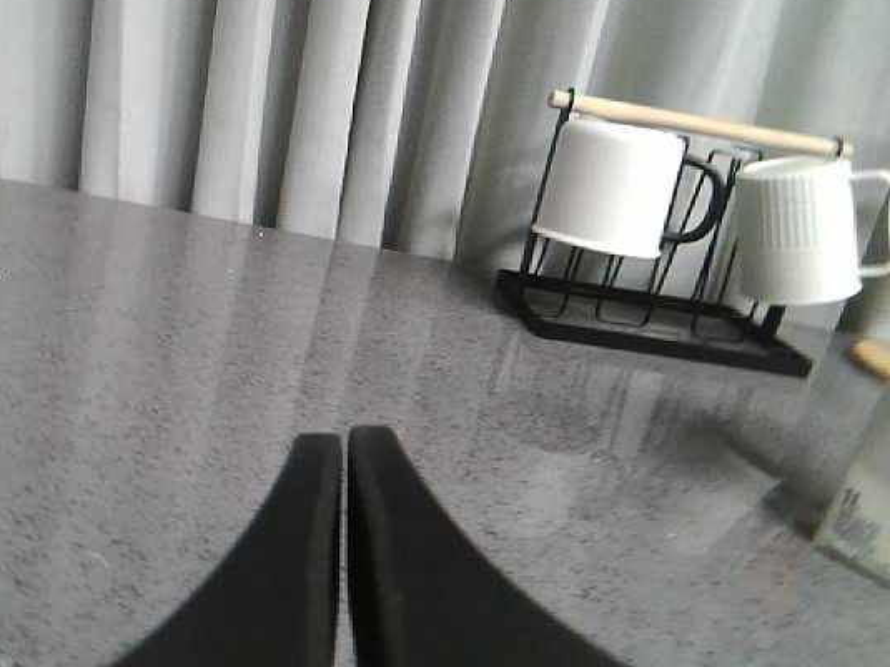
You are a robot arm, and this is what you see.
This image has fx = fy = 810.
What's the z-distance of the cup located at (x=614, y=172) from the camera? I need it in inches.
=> 22.6 inches
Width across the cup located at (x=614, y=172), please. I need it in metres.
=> 0.089 metres
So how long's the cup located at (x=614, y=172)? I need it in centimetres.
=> 12.9 centimetres
